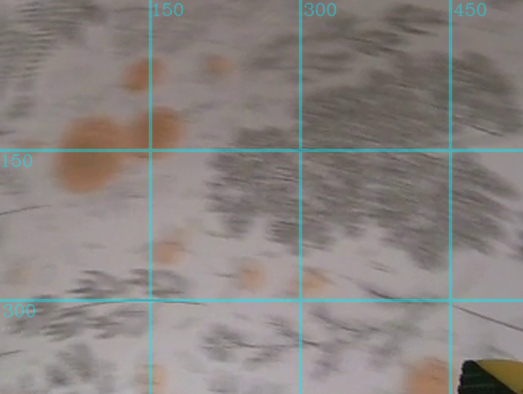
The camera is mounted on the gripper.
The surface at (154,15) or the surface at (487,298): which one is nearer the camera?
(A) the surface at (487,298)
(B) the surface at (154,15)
A
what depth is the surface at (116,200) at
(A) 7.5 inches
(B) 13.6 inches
B
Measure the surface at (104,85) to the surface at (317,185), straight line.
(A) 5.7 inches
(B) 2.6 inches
A
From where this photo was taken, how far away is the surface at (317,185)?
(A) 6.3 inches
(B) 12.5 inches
B
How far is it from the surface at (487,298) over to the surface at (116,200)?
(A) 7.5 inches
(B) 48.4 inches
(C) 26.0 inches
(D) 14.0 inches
A
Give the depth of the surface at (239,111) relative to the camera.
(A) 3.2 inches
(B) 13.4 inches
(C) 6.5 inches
B
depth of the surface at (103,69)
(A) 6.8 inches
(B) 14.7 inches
B
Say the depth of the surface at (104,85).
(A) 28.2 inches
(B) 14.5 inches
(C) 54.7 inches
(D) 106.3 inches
B
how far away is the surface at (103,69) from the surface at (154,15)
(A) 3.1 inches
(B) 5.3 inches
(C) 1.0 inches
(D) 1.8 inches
D
